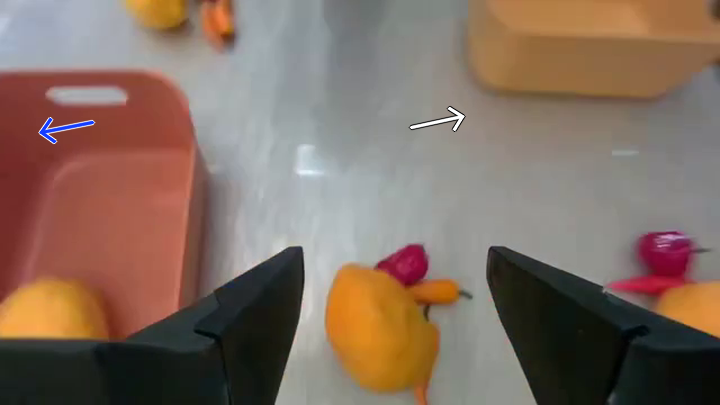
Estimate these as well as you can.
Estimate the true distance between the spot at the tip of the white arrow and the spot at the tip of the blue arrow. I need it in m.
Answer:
0.313 m
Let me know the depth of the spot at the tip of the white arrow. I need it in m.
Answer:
0.310 m
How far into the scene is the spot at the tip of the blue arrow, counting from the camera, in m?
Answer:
0.246 m
